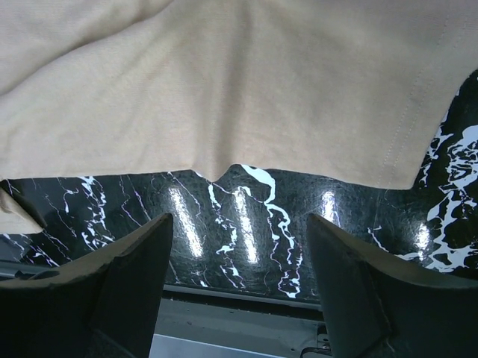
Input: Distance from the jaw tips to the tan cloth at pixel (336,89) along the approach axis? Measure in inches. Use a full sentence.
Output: The approach depth from the fingertips to the tan cloth at pixel (336,89) is about 2.8in.
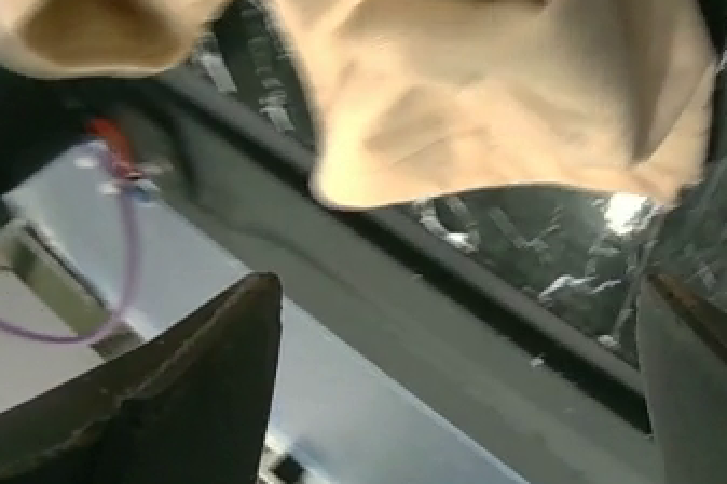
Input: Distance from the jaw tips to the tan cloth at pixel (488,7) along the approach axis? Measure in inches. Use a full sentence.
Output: The approach depth from the fingertips to the tan cloth at pixel (488,7) is about 1.4in.
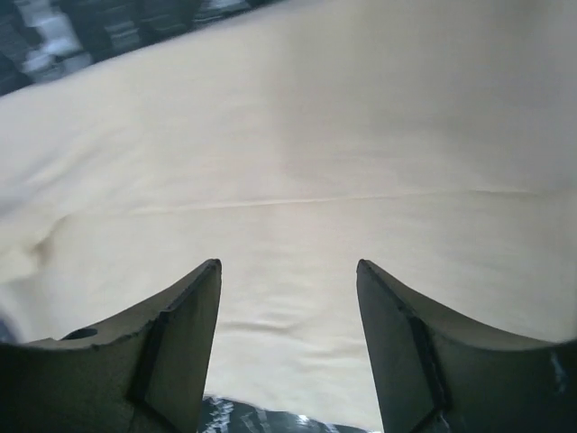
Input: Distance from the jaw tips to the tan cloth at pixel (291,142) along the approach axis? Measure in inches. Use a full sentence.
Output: The approach depth from the fingertips to the tan cloth at pixel (291,142) is about 3.8in.
